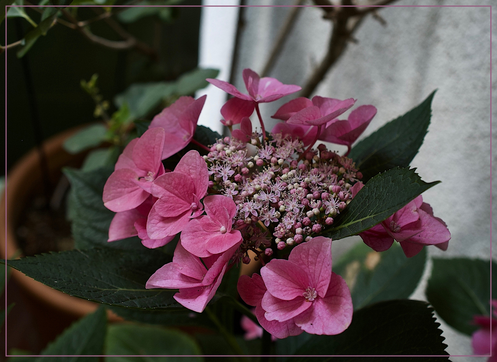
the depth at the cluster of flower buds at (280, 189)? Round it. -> 27 cm
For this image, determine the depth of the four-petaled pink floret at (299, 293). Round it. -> 24 cm
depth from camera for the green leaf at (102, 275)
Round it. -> 28 cm
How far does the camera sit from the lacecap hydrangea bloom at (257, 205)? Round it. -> 26 cm
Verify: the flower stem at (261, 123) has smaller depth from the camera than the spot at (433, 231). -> nope
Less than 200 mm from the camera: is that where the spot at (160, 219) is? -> nope
